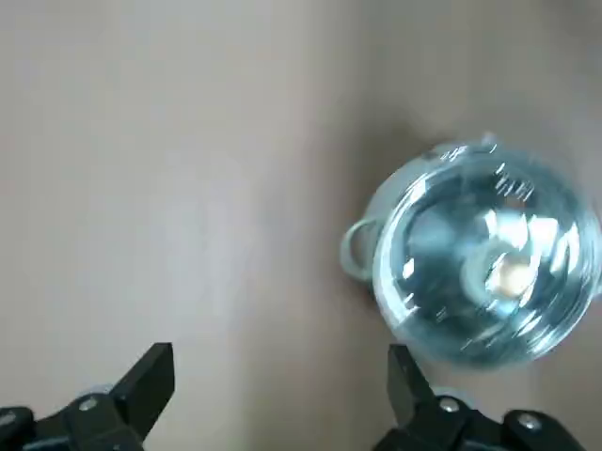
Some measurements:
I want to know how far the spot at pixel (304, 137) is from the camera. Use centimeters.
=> ~51.4cm
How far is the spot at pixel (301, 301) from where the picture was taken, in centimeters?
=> ~55.4cm
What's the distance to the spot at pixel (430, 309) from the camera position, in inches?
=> ~18.8in
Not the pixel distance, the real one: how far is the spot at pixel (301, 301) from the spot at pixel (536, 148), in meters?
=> ~0.400m
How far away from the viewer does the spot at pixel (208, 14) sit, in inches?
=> ~19.3in
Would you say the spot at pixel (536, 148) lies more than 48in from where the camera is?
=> no
